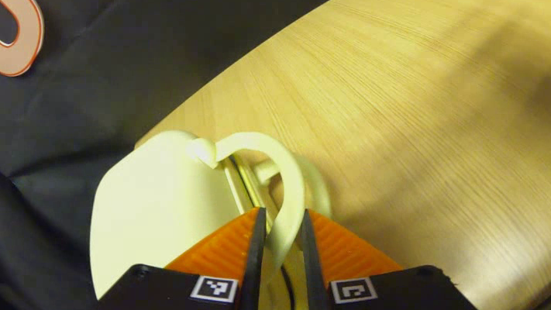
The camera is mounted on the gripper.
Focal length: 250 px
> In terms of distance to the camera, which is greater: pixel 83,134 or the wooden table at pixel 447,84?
Pixel 83,134 is the more distant one.
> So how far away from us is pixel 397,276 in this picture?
Roughly 7.1 centimeters.
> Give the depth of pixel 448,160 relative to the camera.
About 20.8 centimeters from the camera.
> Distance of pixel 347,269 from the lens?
Approximately 8.7 centimeters.
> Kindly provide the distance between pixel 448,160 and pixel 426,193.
My estimate is 4.4 centimeters.
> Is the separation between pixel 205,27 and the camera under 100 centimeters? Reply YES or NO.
YES
